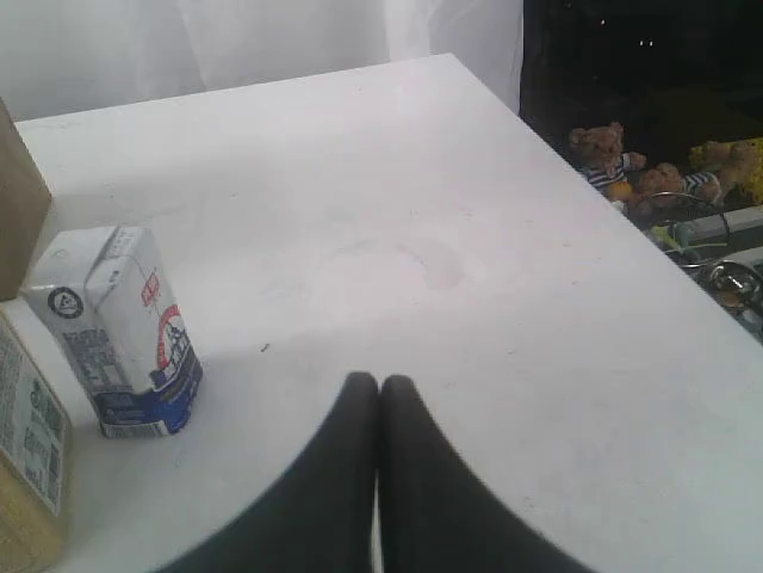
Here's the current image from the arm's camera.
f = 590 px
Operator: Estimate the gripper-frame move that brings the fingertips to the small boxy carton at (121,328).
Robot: left by 11.4 cm, then down by 4.9 cm, then forward by 13.7 cm
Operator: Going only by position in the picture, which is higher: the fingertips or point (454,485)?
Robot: the fingertips
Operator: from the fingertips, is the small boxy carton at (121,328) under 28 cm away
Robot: yep
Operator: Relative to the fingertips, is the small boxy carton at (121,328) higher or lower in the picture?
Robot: higher
